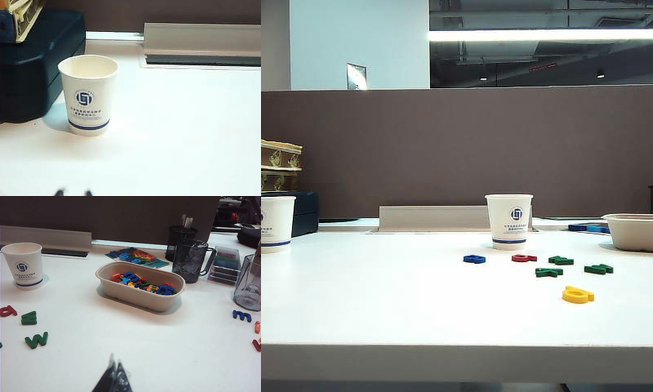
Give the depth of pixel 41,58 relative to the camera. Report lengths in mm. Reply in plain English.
I'd estimate 420 millimetres.
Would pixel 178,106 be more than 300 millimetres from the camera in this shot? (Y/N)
Y.
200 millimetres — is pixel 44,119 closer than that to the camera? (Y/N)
N.
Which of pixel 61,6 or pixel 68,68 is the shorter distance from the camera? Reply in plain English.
Pixel 68,68, by the look of it.
